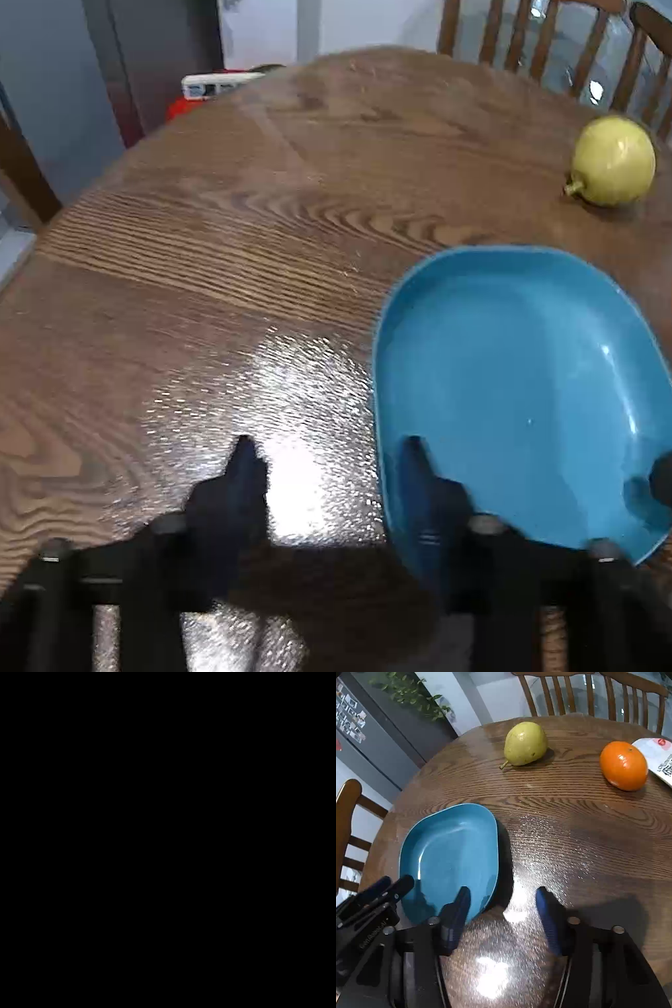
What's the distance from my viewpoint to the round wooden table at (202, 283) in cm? The camera is 17.6 cm from the round wooden table at (202, 283).
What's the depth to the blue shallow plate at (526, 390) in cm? I'd estimate 14.9 cm.
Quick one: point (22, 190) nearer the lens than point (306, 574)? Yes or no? No
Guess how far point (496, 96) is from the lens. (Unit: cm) Roughly 28.5 cm from the viewpoint.
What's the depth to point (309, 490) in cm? Around 13.4 cm.
